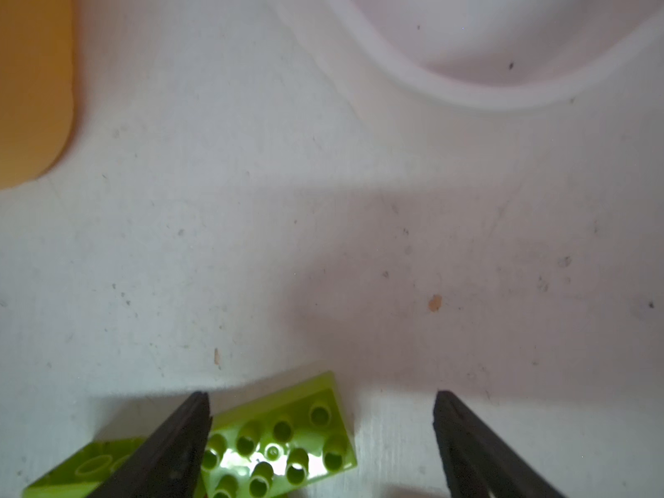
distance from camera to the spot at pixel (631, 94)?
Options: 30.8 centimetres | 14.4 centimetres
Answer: 14.4 centimetres
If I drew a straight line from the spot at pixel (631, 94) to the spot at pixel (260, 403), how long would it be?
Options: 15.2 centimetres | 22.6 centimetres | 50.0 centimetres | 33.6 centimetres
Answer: 22.6 centimetres
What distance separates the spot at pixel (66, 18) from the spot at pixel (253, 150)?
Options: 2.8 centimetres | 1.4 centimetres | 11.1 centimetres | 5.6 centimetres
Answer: 11.1 centimetres
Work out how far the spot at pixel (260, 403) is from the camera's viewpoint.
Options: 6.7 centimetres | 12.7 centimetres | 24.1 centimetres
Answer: 12.7 centimetres
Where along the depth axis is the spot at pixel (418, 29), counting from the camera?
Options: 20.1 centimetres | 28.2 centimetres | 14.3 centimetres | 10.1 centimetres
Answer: 14.3 centimetres
